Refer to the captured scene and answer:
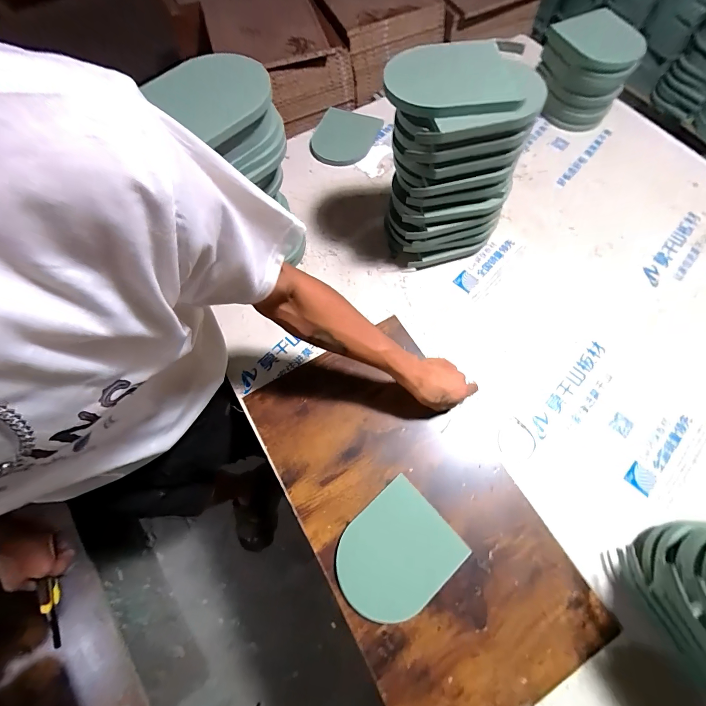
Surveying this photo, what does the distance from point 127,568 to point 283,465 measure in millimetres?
1137

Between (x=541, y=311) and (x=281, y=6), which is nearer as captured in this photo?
(x=541, y=311)

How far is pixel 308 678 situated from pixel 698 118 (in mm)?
2245

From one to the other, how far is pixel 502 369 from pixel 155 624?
145.1 cm

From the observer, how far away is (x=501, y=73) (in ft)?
1.50

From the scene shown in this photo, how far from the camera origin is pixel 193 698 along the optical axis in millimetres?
1141

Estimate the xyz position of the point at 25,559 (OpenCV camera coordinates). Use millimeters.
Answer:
(-487, 307, 511)

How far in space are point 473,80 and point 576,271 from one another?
41.6cm

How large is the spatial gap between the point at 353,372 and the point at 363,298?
156 mm

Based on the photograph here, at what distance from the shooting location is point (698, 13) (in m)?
1.03

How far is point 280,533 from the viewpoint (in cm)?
132.4

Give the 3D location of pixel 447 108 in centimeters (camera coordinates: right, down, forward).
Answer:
(12.6, -32.7, 46.1)

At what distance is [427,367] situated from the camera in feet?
1.73

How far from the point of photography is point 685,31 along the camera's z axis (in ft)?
3.49

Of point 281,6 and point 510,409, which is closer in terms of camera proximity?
point 510,409

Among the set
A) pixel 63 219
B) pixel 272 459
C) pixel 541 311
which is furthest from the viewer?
pixel 541 311

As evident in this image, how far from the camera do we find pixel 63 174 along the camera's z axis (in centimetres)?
14.7

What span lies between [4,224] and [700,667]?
2.714ft

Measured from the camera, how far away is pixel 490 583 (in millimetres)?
503

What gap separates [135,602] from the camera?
1.21m

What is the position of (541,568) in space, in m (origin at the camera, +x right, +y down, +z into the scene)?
(0.276, 0.316, 0.505)

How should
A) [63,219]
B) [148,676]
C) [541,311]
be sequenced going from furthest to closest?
[148,676]
[541,311]
[63,219]

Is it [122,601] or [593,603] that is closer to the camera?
[593,603]
